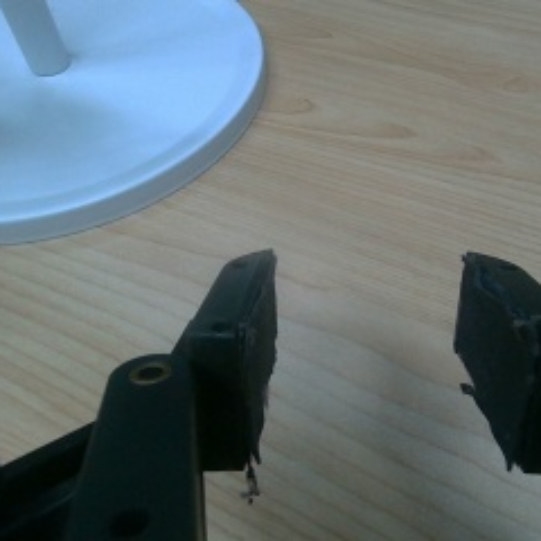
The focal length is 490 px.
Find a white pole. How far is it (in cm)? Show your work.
Location: (46, 50)
Edges: (16, 42), (53, 25)
Size in pixels = √((53 − 16)² + (42 − 25)²) = 41 px
True size ≈ 1.9 cm
Depth = focal length × true size ÷ size in pixels = 490 × 1.9 ÷ 41 = 22.7 cm
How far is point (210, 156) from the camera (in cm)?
21.0
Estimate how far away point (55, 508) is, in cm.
6.3
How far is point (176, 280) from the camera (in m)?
0.178
